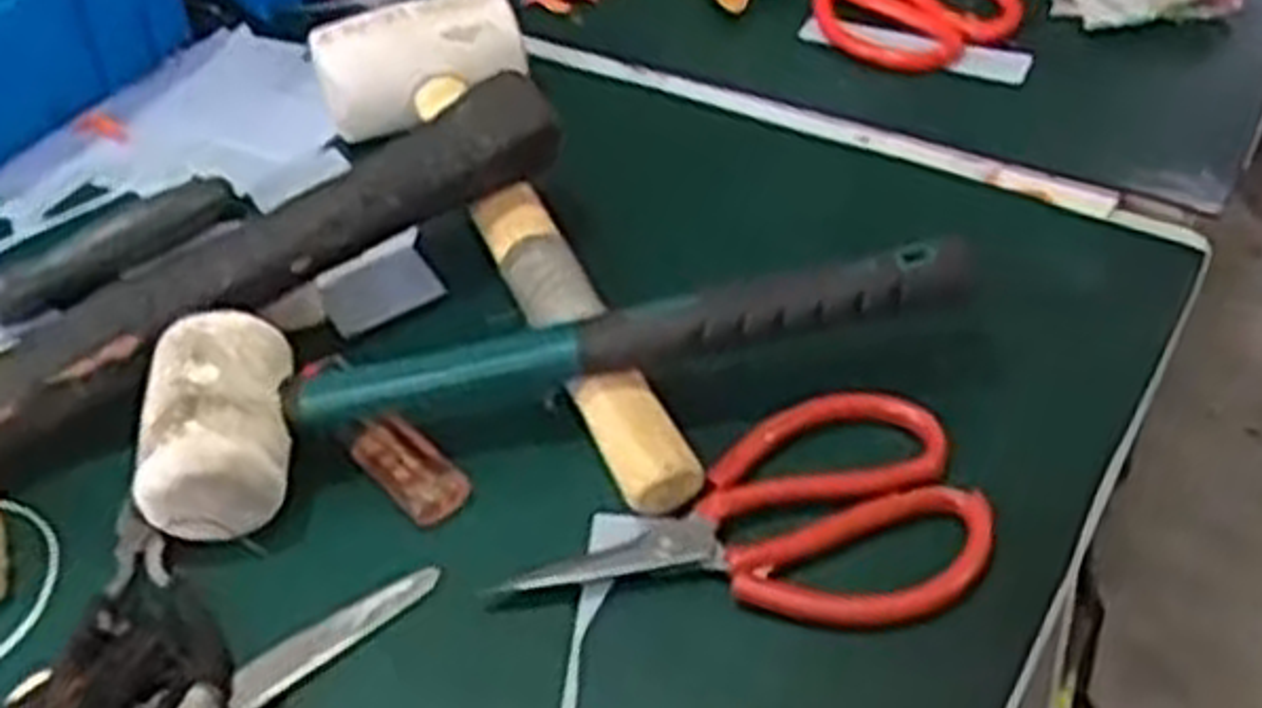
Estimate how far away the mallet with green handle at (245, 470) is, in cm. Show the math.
Endpoints: (149, 366), (964, 284)
Real size ≈ 28.7 cm
Apparent size = √((964 − 149)² + (366 − 284)²) = 819 px
Focal length ≈ 1450 px
Depth = focal length × real size / apparent size = 1450 × 28.7 / 819 = 50.8 cm
